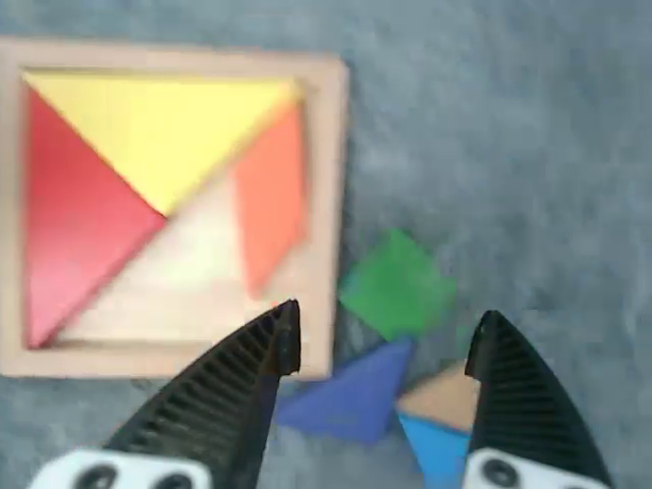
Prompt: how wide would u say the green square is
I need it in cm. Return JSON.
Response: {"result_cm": 4.2}

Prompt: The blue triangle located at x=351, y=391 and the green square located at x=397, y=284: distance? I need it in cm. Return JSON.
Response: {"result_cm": 4.6}

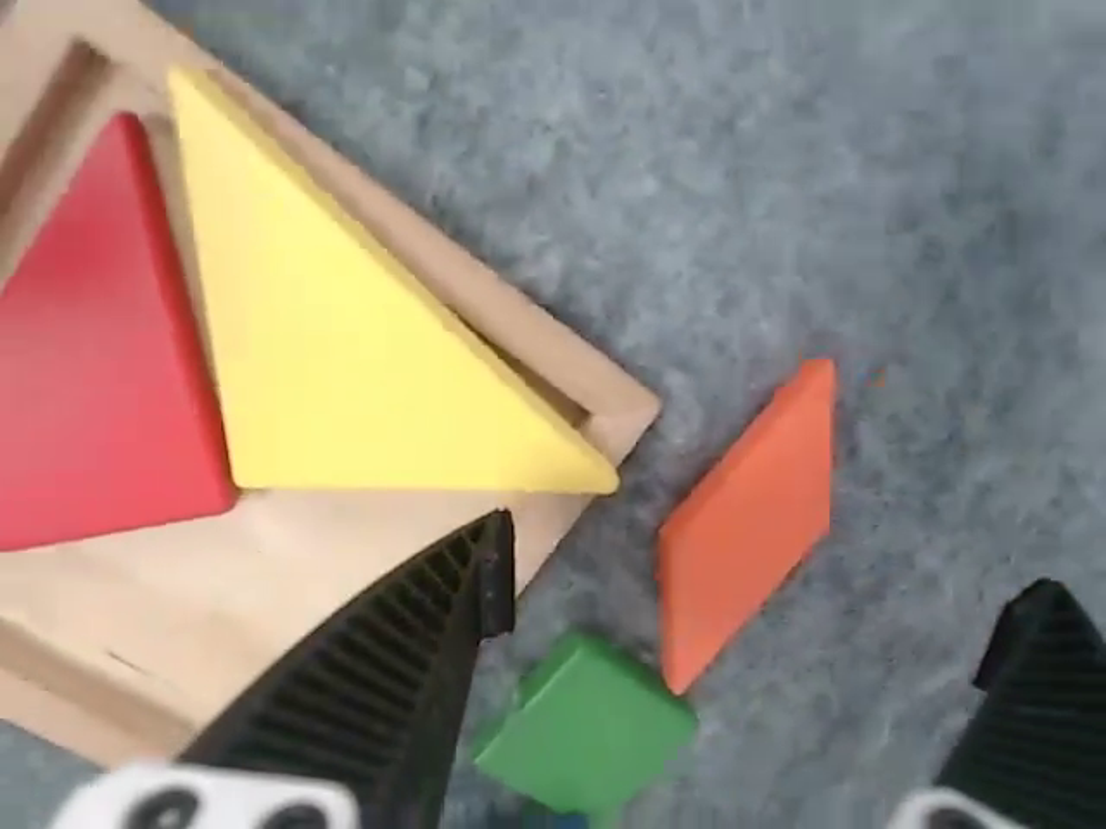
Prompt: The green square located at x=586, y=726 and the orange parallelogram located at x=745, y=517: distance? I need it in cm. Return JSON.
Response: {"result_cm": 5.6}

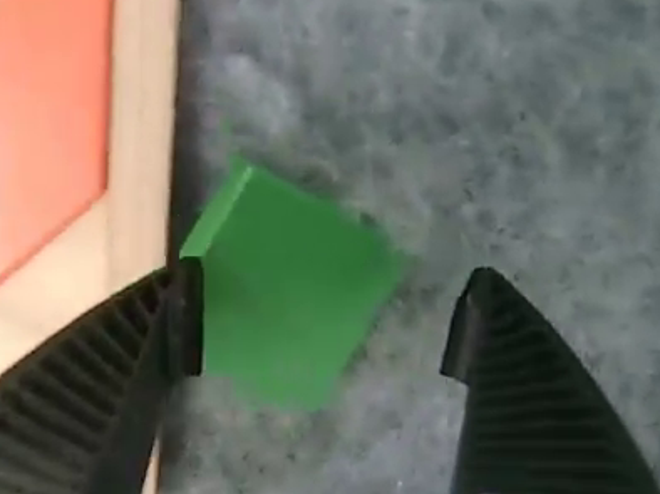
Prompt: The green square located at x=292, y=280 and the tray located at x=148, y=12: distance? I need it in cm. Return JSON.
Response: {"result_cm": 5.1}

